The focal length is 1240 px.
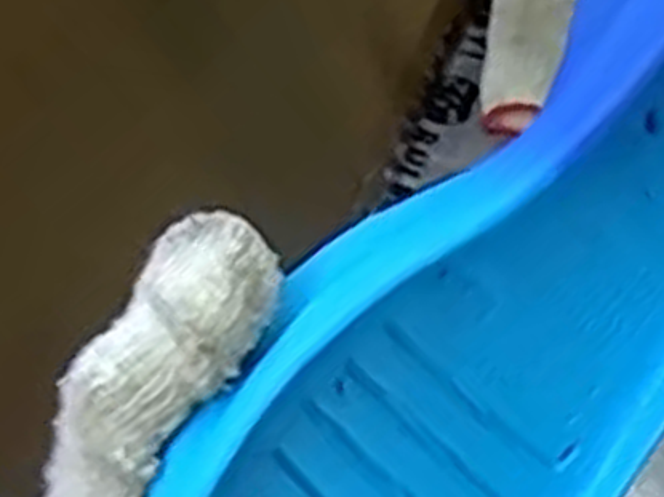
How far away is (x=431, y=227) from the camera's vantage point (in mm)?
263

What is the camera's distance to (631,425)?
0.29m

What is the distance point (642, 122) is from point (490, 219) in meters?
0.04

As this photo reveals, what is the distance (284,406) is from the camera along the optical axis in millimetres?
249

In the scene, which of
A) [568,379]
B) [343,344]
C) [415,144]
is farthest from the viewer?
[415,144]

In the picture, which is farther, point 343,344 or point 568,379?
point 568,379

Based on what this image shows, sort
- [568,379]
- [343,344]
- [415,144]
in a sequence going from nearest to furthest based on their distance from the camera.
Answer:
1. [343,344]
2. [568,379]
3. [415,144]

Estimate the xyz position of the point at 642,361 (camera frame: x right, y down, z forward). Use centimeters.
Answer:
(7.4, 2.7, 29.0)

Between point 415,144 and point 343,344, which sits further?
point 415,144

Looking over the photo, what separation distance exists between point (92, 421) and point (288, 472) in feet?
0.13

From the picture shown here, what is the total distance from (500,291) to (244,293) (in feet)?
0.21

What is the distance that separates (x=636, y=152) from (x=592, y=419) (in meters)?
0.06

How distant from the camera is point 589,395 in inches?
11.32

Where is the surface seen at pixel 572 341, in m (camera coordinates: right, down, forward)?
(0.055, 0.021, 0.283)

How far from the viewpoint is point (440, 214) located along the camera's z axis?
0.865ft

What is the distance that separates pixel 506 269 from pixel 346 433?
0.05 meters

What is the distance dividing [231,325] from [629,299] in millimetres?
101

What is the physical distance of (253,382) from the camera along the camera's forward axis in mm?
248

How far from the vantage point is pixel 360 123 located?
0.60m

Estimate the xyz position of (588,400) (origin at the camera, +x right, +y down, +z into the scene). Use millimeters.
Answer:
(60, 36, 288)

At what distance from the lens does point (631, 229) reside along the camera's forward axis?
282mm

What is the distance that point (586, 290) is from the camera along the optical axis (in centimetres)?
28.1

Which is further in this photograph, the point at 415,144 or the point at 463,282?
the point at 415,144
